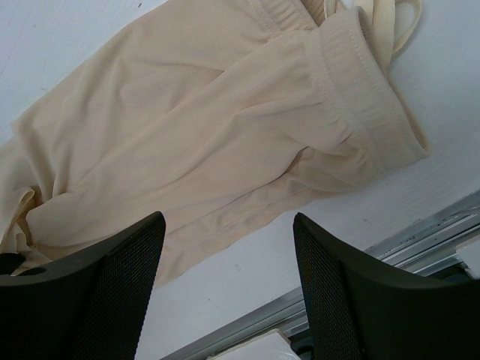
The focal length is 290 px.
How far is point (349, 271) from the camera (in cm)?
7.6
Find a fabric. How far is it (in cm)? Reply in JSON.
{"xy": [223, 114], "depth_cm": 26.0}
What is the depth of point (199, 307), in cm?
36.9
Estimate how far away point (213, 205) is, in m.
0.300
